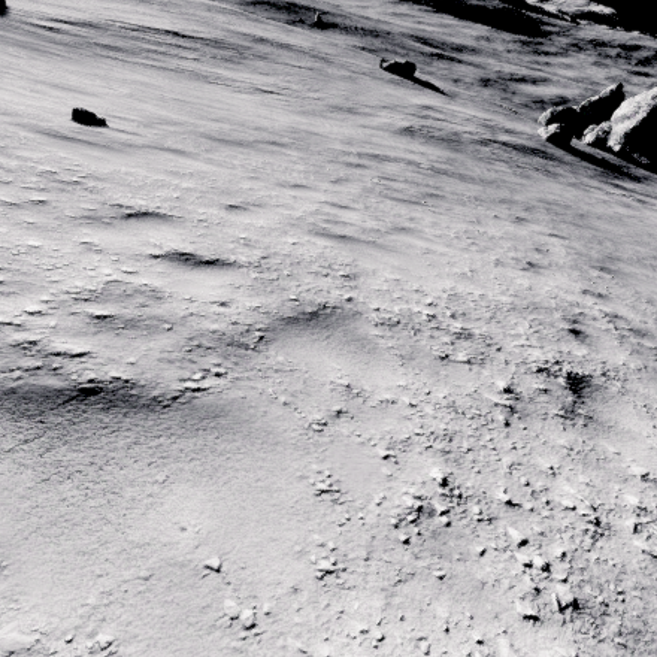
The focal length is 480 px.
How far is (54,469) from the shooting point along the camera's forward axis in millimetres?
1739

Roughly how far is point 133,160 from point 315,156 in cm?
600

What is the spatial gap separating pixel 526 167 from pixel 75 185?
1883 centimetres

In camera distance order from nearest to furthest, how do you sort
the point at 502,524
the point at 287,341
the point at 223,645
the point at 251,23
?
the point at 223,645
the point at 502,524
the point at 287,341
the point at 251,23

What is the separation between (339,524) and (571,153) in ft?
108

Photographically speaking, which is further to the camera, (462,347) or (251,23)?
(251,23)

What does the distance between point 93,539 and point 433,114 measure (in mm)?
28164

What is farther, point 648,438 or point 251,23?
point 251,23

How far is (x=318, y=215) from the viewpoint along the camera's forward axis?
260 inches

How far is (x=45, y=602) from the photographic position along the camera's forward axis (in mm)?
1353

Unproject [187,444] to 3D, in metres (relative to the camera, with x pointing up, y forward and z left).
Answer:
(-0.48, 2.05, 0.59)

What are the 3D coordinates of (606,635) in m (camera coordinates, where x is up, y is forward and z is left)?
(-1.15, 1.84, -1.05)

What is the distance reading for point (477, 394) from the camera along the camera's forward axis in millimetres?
3244

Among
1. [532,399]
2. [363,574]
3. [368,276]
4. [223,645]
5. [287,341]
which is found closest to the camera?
[223,645]

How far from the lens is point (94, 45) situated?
779 inches

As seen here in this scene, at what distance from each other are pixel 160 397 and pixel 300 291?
6.02 ft

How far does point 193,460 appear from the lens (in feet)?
6.50

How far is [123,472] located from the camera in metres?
1.82

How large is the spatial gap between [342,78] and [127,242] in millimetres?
29303

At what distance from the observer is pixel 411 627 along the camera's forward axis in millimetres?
1621

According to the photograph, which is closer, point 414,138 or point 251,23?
point 414,138

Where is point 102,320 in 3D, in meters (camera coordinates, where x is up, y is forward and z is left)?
(0.05, 2.71, 1.27)

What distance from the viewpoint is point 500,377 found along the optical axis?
360 centimetres
